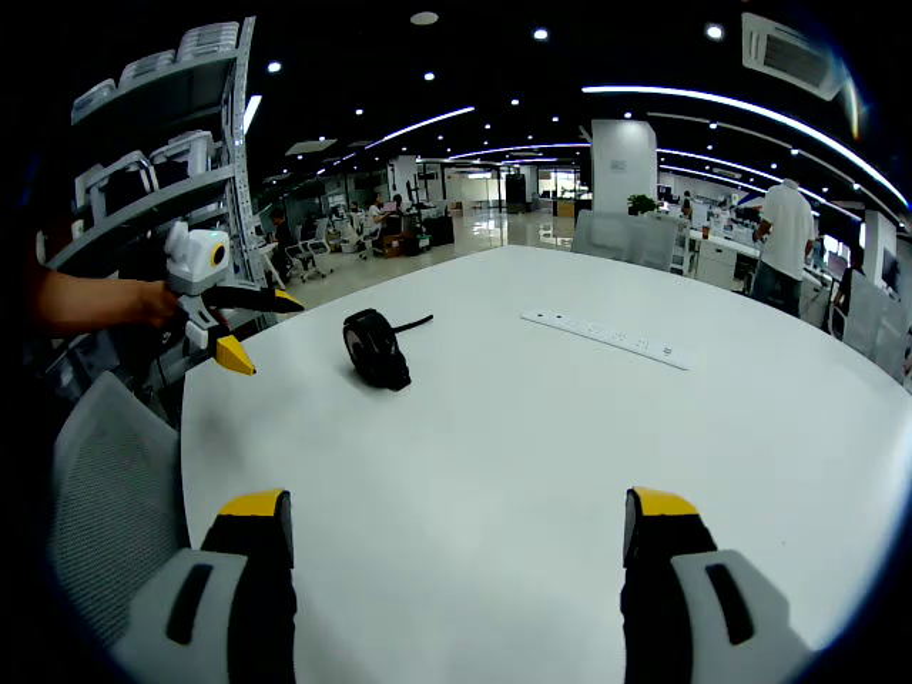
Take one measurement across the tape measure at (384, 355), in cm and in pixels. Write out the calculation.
True size ≈ 8.1 cm
Endpoints: (381, 387), (388, 322)
Apparent size = √((388 − 381)² + (387 − 322)²) = 65 px
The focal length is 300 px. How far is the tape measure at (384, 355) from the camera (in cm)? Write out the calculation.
Depth = focal length × true size ÷ apparent size = 300 × 8.1 ÷ 65 = 37.4 cm
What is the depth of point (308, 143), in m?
4.11
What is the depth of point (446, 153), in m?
5.76
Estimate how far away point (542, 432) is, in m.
0.28
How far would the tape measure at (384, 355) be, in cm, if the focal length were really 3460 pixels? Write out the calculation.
Depth = focal length × true size ÷ apparent size = 3460 × 8.1 ÷ 65 = 431.2 cm
